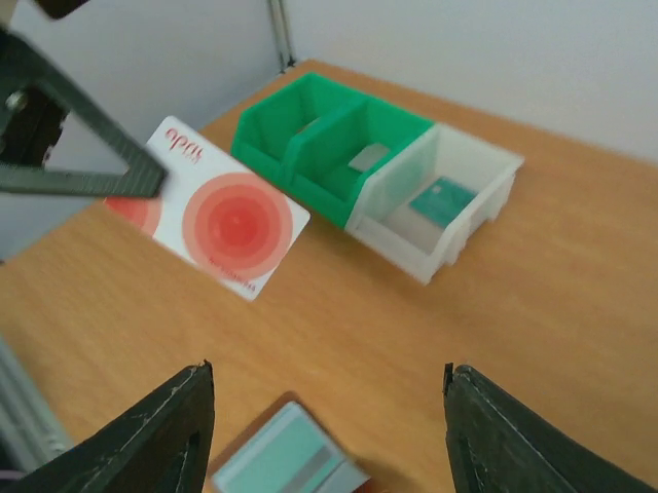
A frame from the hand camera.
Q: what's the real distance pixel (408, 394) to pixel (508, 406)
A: approx 339mm
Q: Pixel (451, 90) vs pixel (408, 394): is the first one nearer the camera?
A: No
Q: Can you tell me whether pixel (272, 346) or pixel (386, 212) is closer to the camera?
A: Pixel (272, 346), it seems.
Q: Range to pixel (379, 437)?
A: Roughly 363mm.
